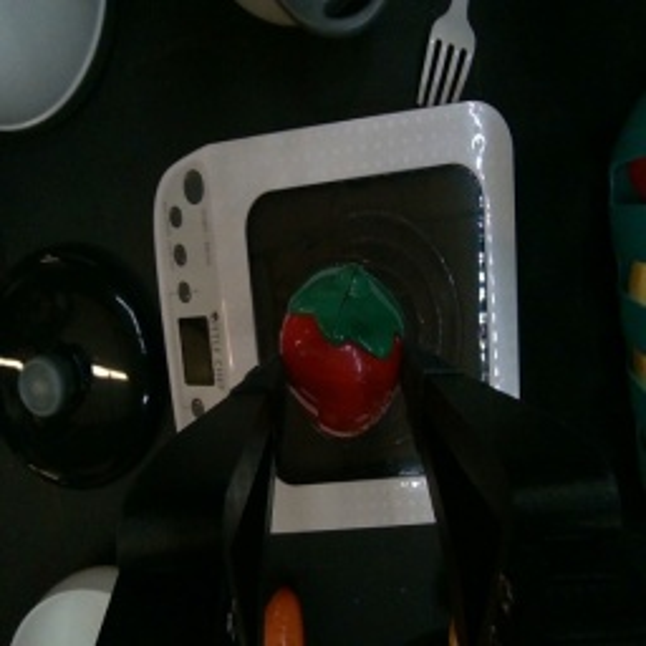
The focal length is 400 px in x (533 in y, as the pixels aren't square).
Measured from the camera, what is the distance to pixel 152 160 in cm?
22.3

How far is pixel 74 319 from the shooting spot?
0.225 metres

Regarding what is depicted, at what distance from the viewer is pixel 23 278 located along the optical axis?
22.5 centimetres

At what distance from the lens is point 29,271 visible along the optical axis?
22.5 centimetres

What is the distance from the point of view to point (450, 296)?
7.68 inches

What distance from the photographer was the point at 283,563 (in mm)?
238

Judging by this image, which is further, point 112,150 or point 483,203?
point 112,150

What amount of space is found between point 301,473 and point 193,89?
0.168m

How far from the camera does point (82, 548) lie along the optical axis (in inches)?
9.67

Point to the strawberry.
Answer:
(344,352)

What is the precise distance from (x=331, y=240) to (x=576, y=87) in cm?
14.4

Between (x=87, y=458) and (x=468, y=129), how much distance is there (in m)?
0.249

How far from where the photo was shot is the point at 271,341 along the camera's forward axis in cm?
20.2

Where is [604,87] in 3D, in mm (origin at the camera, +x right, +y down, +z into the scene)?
(146, -92, 205)

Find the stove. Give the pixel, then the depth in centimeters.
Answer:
[349, 223], 19.4 centimeters

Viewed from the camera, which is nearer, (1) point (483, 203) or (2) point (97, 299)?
(1) point (483, 203)

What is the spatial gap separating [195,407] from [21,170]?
0.148 meters

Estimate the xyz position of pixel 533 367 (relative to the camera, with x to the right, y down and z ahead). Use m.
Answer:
(0.116, 0.019, 0.219)
